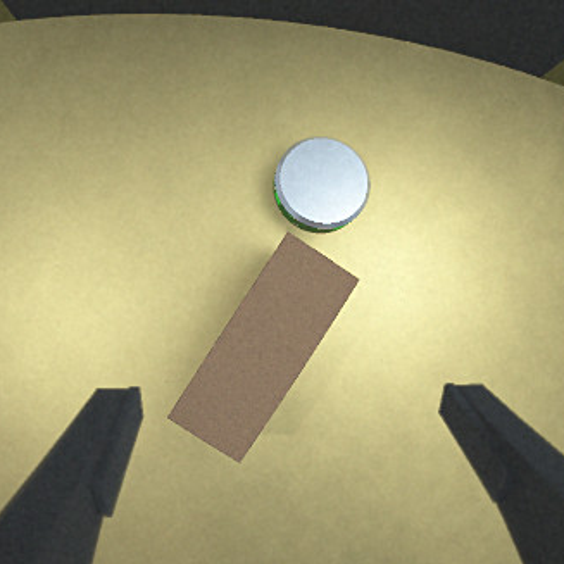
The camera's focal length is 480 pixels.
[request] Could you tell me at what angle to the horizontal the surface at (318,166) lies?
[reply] approx. 0 degrees
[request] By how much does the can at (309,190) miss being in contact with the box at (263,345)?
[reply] approx. 0.025 m
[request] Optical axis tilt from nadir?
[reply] approx. 6 degrees
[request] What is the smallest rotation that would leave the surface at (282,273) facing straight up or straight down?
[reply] approx. 0 degrees
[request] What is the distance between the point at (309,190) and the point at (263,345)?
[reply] approx. 0.147 m
